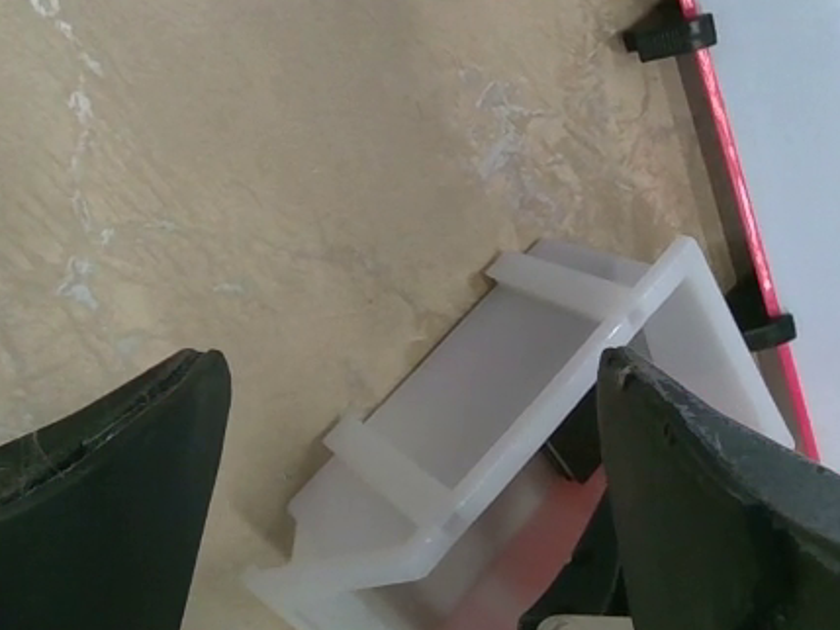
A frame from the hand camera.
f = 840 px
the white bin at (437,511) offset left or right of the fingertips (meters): right: 0.003
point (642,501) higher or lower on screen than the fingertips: lower
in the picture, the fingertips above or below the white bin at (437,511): above
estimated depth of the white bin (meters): 0.248
